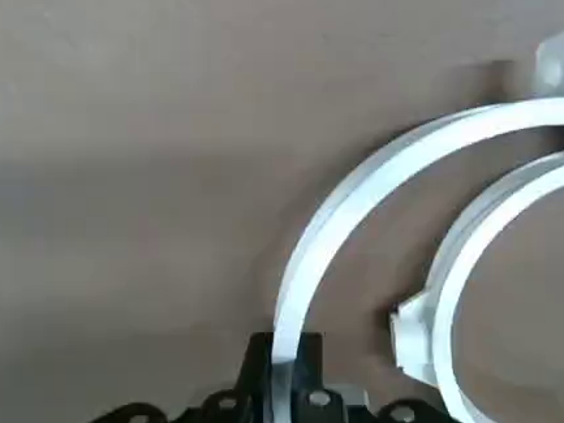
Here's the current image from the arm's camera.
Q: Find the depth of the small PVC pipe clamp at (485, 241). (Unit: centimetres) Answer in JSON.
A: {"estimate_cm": 15.1}
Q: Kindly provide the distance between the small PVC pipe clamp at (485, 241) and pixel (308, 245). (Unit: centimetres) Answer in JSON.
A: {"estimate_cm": 5.5}
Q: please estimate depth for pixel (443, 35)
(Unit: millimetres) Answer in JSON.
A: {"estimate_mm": 161}
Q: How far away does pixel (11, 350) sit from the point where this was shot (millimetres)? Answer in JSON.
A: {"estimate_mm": 198}
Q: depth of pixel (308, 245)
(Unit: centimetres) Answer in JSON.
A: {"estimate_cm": 14.3}
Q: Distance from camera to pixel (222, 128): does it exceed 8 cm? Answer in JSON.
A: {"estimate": true}
